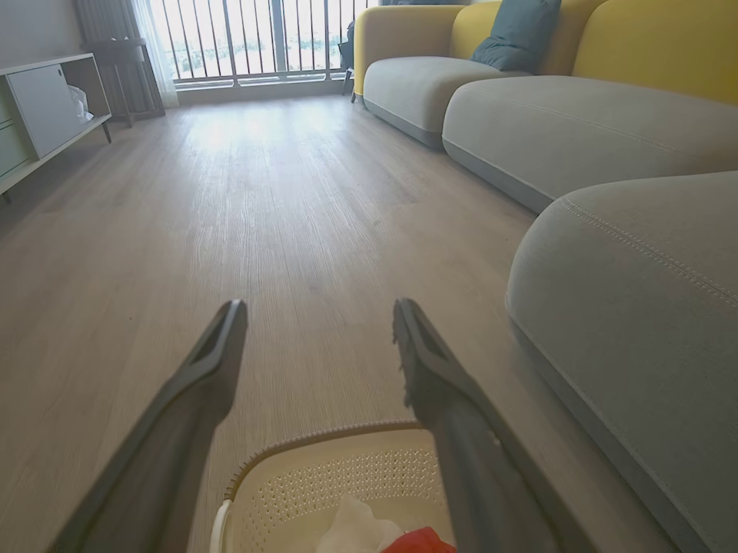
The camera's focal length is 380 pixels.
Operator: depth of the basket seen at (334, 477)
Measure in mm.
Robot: 489 mm
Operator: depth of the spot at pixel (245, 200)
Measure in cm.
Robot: 142.3 cm
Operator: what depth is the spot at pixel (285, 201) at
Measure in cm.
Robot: 141.1 cm
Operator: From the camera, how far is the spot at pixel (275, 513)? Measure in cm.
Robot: 46.8 cm
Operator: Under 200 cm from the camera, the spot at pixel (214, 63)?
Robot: no
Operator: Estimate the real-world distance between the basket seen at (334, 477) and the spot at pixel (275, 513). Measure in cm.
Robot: 8.5 cm
